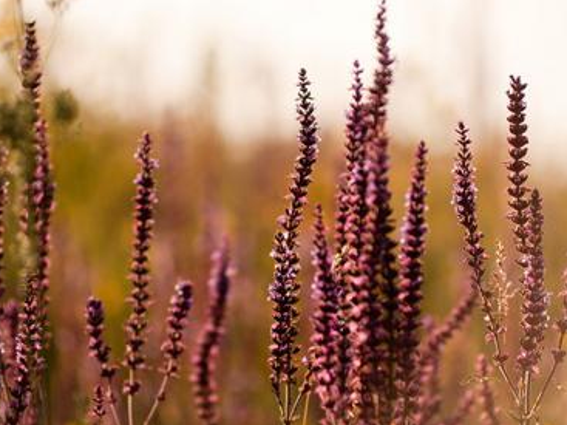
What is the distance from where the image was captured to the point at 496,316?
311 centimetres

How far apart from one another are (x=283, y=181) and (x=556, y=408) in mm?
6006

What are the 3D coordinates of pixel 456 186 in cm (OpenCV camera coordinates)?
(42, -6, 286)

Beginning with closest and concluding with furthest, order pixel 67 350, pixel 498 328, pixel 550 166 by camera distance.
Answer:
pixel 498 328
pixel 67 350
pixel 550 166

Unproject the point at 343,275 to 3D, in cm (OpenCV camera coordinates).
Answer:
(15, 16, 299)

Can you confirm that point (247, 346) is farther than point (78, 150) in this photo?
No

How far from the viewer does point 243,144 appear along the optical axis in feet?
47.6

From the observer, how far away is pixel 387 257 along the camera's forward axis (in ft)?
8.44

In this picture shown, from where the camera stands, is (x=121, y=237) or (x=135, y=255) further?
(x=121, y=237)

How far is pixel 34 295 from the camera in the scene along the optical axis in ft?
9.85

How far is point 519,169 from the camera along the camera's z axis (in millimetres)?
2866

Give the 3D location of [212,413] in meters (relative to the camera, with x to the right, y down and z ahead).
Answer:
(-0.25, 0.71, 4.19)

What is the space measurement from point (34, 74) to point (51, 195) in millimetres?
502

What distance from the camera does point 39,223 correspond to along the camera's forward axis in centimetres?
332

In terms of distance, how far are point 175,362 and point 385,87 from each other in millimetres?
1113

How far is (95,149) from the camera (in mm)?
10499

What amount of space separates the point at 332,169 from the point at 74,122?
15.9ft

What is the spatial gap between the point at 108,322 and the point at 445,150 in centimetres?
363

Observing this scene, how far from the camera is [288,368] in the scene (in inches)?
115

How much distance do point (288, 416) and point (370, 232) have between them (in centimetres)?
65

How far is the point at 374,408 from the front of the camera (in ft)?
9.07

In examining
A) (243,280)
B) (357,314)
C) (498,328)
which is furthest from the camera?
(243,280)

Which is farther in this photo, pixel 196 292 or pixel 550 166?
pixel 550 166
